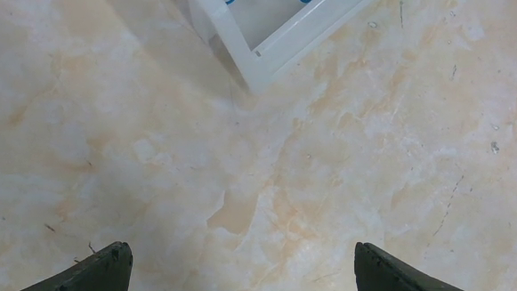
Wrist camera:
How should I move, left or right, to get my gripper in line with the shallow white plastic bin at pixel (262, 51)? Reply in plain English.
Right, judging by the image.

Forward gap along the gripper's pointing direction between gripper tips and the shallow white plastic bin? Reply in plain English.
13.4 centimeters forward.

